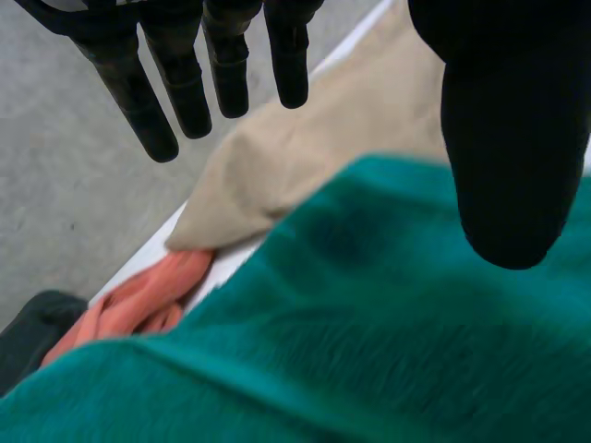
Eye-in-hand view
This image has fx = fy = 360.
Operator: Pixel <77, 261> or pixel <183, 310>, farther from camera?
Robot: Pixel <77, 261>.
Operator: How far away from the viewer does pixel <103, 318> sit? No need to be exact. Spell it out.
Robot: Eleven inches.
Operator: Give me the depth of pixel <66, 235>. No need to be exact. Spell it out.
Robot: Twenty-two inches.
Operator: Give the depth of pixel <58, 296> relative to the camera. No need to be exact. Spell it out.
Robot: Twenty inches.
